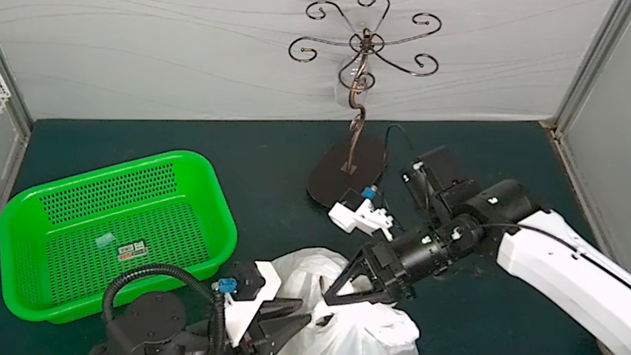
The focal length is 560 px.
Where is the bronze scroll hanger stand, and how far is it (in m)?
(350, 170), 1.131 m
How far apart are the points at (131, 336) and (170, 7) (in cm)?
71.0
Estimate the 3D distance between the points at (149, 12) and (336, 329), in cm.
69.2
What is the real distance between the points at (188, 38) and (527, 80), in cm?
71.1
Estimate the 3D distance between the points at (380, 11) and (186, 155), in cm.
43.5
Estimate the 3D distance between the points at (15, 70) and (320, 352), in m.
0.862
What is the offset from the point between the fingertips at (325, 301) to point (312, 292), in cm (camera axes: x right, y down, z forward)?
-1.4, -0.5, 3.0
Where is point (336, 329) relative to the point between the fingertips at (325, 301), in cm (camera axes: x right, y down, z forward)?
1.1, 3.0, -1.8
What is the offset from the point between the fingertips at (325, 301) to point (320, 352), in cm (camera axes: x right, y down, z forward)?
-0.7, 6.2, -0.3
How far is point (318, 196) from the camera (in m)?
1.095
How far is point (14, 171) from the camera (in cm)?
118.8
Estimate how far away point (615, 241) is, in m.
1.106
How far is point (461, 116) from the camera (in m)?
1.276
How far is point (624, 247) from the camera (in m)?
1.075
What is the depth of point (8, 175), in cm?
119.5
